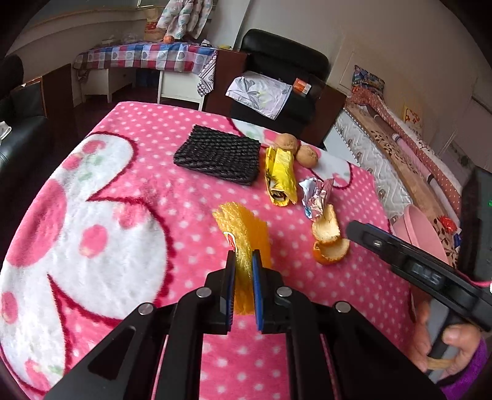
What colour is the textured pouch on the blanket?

Black

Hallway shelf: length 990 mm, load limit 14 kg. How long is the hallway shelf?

The hallway shelf is 990 mm long.

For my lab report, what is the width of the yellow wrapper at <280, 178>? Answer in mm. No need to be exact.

around 35 mm

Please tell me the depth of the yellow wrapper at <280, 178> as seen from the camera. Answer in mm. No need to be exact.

around 210 mm

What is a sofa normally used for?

A sofa is normally used for sitting or lounging on.

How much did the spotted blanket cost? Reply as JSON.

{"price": null, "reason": "can't tell from the photo"}

